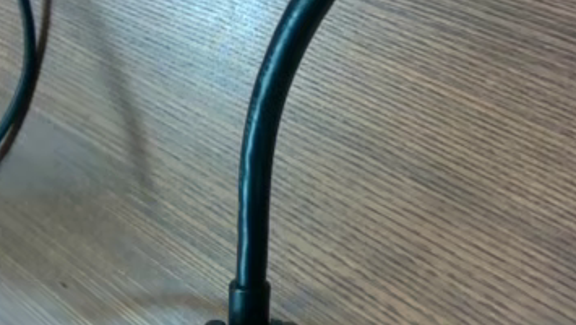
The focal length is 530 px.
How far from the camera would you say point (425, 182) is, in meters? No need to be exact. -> 0.18 meters
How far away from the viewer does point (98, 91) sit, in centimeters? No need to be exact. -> 24 centimeters
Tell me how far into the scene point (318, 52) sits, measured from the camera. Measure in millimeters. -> 197 millimeters
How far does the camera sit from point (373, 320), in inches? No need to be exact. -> 8 inches
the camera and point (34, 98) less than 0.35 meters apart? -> Yes
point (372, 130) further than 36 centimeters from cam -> No
